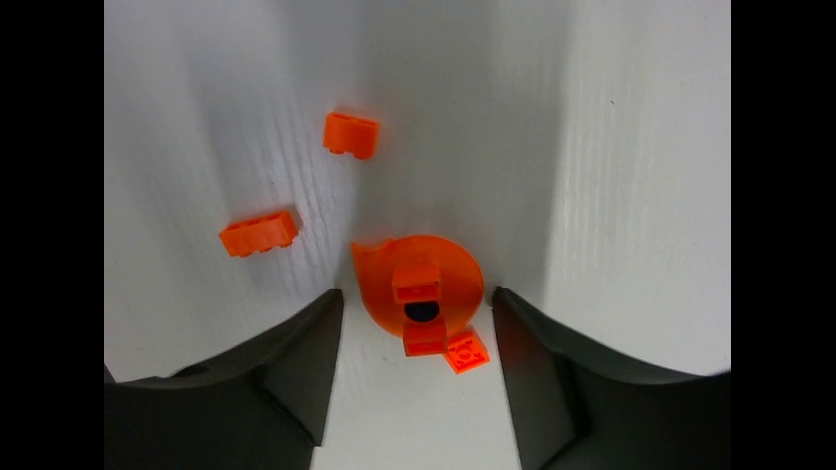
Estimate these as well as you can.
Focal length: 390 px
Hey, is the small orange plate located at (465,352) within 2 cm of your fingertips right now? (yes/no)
no
